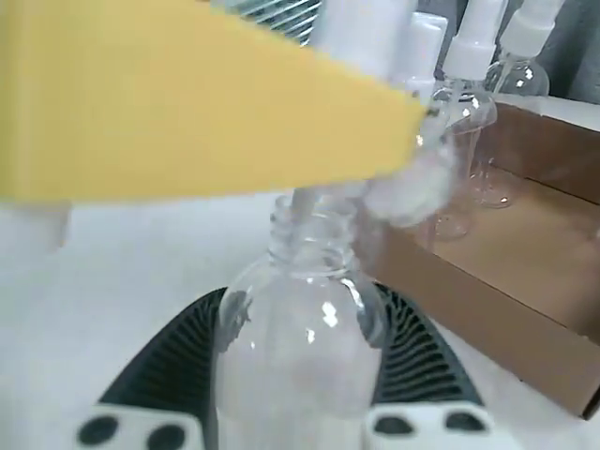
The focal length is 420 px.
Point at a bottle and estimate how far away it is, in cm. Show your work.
Location: (301, 333)
Endpoints: (217, 322), (386, 325)
Size in pixels = sqrt((386 - 217)**2 + (325 - 322)**2) = 169 px
Actual size ~ 4.1 cm
Depth = focal length * actual size / size in pixels = 420 * 4.1 / 169 = 10.2 cm
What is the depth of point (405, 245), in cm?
25.3
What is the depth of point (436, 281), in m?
0.242
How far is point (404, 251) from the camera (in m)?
0.254
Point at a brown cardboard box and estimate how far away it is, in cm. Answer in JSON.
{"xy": [513, 286], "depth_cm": 26.7}
